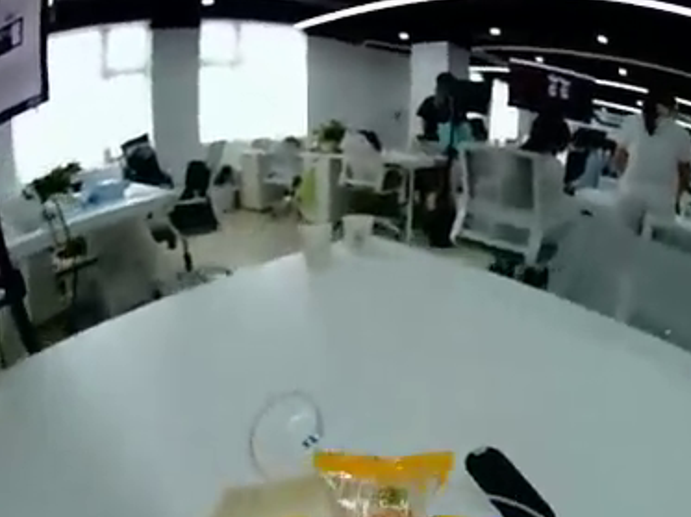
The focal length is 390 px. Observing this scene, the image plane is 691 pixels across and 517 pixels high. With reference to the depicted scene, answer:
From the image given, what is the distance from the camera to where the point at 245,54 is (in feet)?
15.454

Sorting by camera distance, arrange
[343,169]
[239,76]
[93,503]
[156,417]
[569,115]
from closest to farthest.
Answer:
1. [93,503]
2. [156,417]
3. [569,115]
4. [343,169]
5. [239,76]

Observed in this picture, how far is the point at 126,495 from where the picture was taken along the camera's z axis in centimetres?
29.5

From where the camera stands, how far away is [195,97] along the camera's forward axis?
14.638 ft

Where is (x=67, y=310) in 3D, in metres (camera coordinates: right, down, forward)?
(-2.253, 0.289, 2.584)

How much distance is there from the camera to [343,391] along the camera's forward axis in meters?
0.462

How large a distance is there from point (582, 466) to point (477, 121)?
3886 mm

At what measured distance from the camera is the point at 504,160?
1.813 meters

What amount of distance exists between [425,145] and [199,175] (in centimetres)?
265.5

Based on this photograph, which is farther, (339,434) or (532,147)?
(532,147)

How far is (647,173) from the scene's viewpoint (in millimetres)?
1581

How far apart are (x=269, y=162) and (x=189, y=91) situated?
57.87 inches

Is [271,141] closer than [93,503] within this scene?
No

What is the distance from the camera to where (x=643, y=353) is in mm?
528

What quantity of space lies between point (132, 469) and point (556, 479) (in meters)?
0.451

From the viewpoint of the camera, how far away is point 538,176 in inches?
65.84

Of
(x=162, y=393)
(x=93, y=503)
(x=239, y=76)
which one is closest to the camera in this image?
(x=93, y=503)

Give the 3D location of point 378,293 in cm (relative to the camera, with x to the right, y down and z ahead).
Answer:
(6.2, 6.6, 73.3)

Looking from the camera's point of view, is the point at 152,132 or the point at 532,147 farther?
the point at 152,132

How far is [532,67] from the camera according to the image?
2.204 metres

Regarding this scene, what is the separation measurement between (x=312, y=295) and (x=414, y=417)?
0.358m

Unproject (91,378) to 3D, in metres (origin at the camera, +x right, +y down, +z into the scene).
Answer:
(-0.382, 0.156, 0.476)

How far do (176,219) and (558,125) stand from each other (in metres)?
2.228
